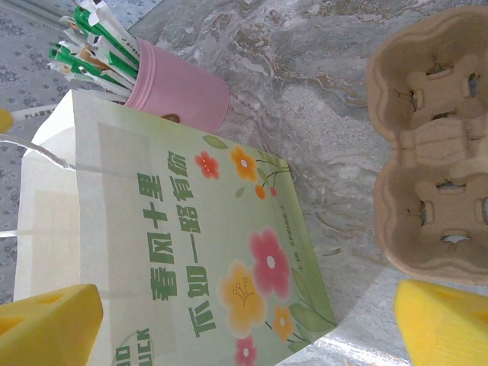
does the tool need to go right to center on the brown cup carrier

Yes

Must the end effector translate rightward to align with the bag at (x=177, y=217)?

No

how much further does the gripper need to advance to be level with the bag

About 0.115 meters

